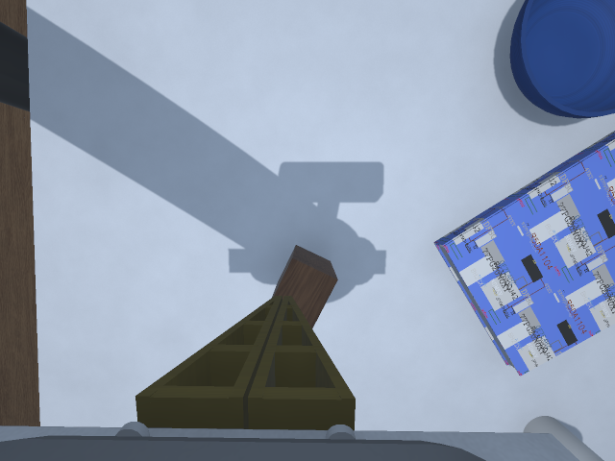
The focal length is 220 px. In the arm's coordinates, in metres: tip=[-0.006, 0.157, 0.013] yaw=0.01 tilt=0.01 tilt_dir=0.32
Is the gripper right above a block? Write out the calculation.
Block: pixel (307, 282)
Where the gripper would land: (289, 282)
Gap right in the image ≈ 0.011 m
Gap up in the image ≈ -0.001 m
Image right, in the arm's axes = (cos(yaw), sin(yaw)) = (cos(0.01), sin(0.01)) = (1.000, 0.010)
Image up, in the arm's axes = (-sin(yaw), cos(yaw)) = (-0.010, 1.000)
Move = gap right * image right + gap up * image up = 0.011 * (1.000, 0.010) + (-0.001) * (-0.010, 1.000) = (0.011, -0.001) m
New position = tip + move = (-0.006, 0.157) + (0.011, -0.001) = (0.005, 0.156) m
Distance to move = sqrt(0.011^2 + (-0.001)^2) = 0.011 m
Lined up (within 0.02 m)? 0.011 < 0.02, so yes
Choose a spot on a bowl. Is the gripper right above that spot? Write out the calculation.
Bowl: pixel (566, 56)
Where the gripper would land: (289, 282)
Gap right in the image ≈ 0.207 m
Gap up in the image ≈ 0.163 m
Image right, in the arm's axes = (cos(yaw), sin(yaw)) = (cos(0.01), sin(0.01)) = (1.000, 0.010)
Image up, in the arm's axes = (-sin(yaw), cos(yaw)) = (-0.010, 1.000)
Move = gap right * image right + gap up * image up = 0.207 * (1.000, 0.010) + 0.163 * (-0.010, 1.000) = (0.205, 0.165) m
New position = tip + move = (-0.006, 0.157) + (0.205, 0.165) = (0.199, 0.322) m
Distance to move = sqrt(0.205^2 + 0.165^2) = 0.263 m
Lined up (within 0.02 m)? 0.263 >= 0.02, so no
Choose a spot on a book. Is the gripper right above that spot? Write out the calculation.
Book: pixel (543, 259)
Where the gripper would land: (289, 282)
Gap right in the image ≈ 0.200 m
Gap up in the image ≈ 0.007 m
Image right, in the arm's axes = (cos(yaw), sin(yaw)) = (cos(0.01), sin(0.01)) = (1.000, 0.010)
Image up, in the arm's axes = (-sin(yaw), cos(yaw)) = (-0.010, 1.000)
Move = gap right * image right + gap up * image up = 0.200 * (1.000, 0.010) + 0.007 * (-0.010, 1.000) = (0.200, 0.009) m
New position = tip + move = (-0.006, 0.157) + (0.200, 0.009) = (0.194, 0.166) m
Distance to move = sqrt(0.200^2 + 0.009^2) = 0.200 m
Lined up (within 0.02 m)? 0.200 >= 0.02, so no
